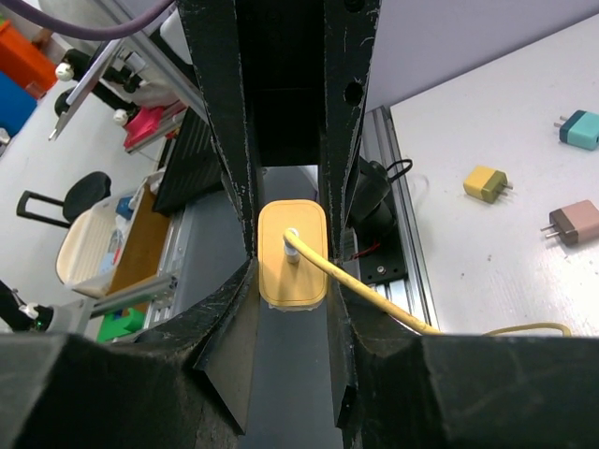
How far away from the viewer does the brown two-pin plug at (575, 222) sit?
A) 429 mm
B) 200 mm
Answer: A
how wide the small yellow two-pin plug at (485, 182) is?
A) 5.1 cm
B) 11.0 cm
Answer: A
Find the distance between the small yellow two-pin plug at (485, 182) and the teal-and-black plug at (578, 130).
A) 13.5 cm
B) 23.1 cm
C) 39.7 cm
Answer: A
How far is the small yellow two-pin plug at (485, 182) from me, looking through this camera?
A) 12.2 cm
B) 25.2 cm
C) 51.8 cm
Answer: C
